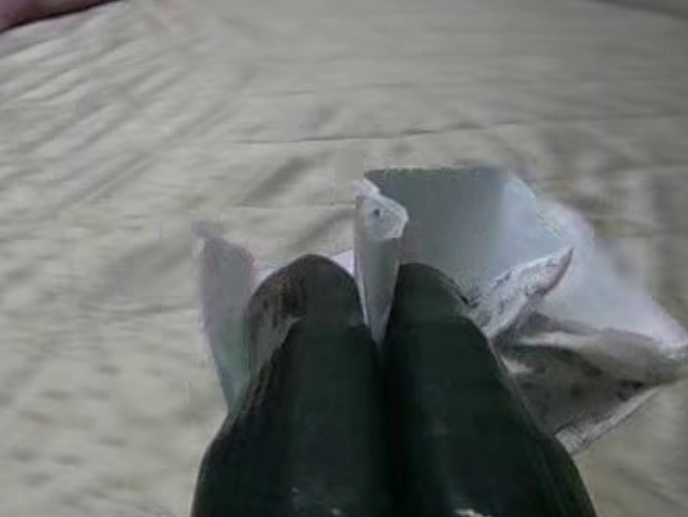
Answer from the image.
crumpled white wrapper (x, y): (506,283)
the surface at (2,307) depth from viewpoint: 33.8 cm
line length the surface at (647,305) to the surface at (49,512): 21.3 cm
